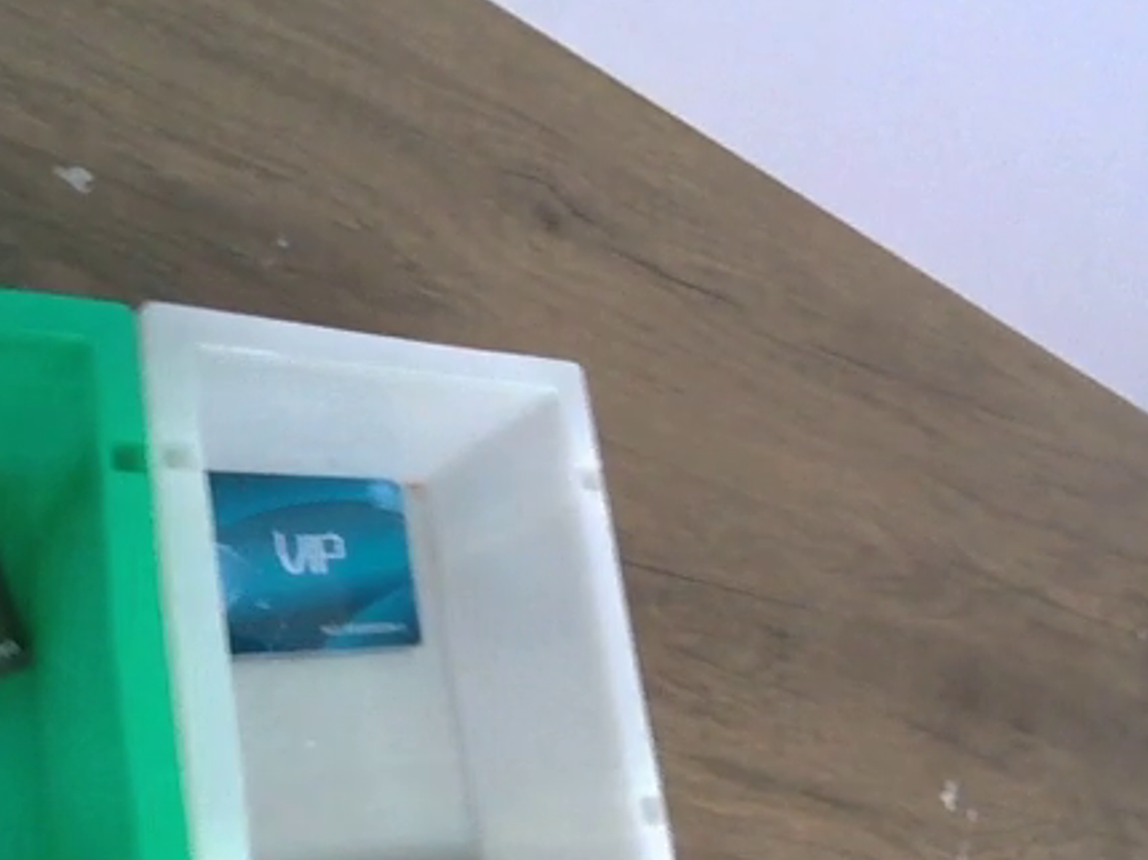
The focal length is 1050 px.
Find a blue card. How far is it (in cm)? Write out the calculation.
Pixel: (313, 551)
Endpoints: (307, 476), (323, 649)
Apparent size = sqrt((323 - 307)^2 + (649 - 476)^2) = 174 px
Physical size ≈ 5.3 cm
Distance from the camera = focal length * physical size / apparent size = 1050 * 5.3 / 174 = 32.0 cm
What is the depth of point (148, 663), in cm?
20.6
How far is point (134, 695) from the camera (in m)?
0.20
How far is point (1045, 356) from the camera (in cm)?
62.7
